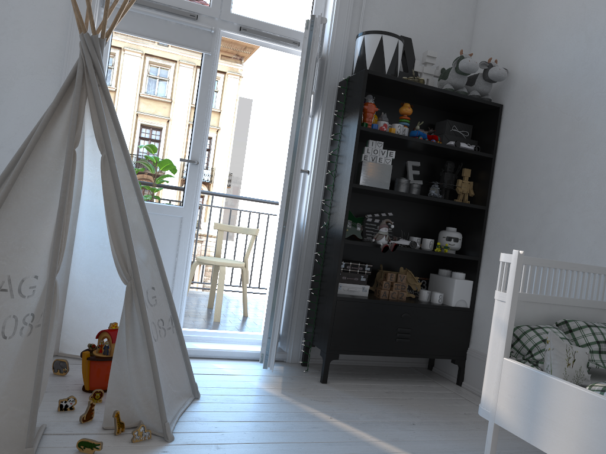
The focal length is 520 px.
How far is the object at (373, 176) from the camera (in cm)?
293.1
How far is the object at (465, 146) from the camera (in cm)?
308.0
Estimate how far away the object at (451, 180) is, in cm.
321.1
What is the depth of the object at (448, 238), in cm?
318.7
